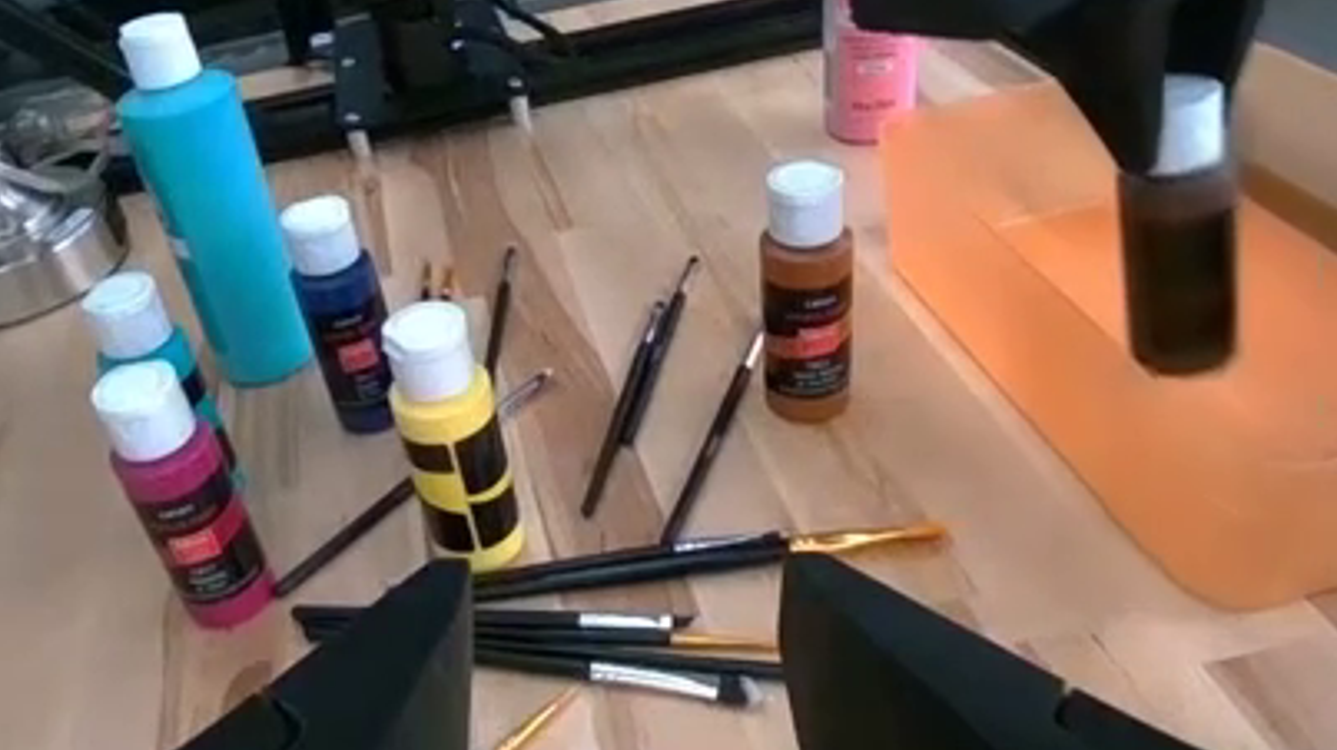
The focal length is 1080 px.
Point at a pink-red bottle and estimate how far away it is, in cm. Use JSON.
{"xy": [170, 459], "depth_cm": 34.4}
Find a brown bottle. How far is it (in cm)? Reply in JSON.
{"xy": [804, 253], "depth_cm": 38.5}
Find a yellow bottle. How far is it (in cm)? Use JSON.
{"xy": [442, 403], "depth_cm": 34.4}
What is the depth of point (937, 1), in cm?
27.0
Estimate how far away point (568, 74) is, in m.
0.719
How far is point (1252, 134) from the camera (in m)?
0.493
